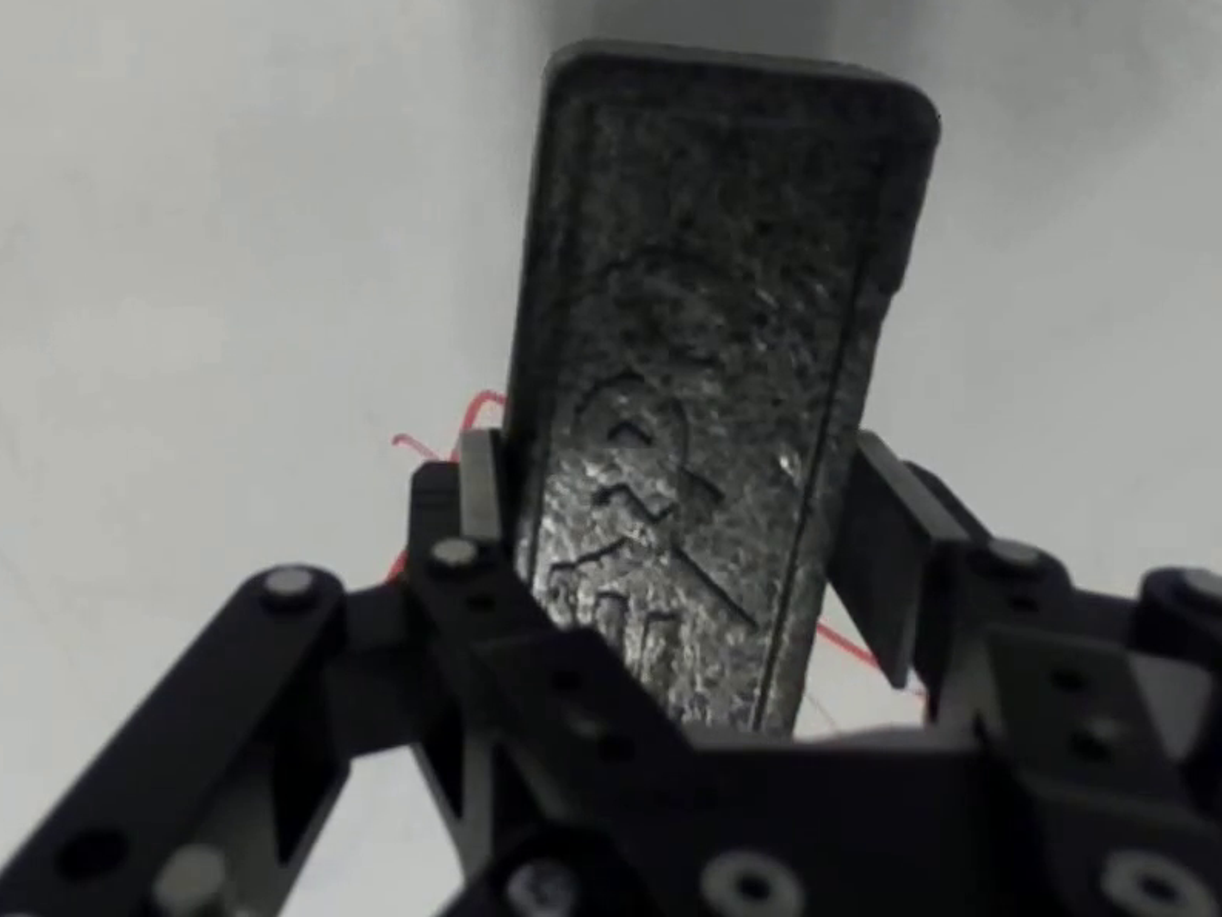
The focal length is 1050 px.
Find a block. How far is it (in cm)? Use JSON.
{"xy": [711, 379], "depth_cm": 15.2}
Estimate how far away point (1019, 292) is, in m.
0.214
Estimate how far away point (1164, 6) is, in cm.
20.1
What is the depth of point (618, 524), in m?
0.158
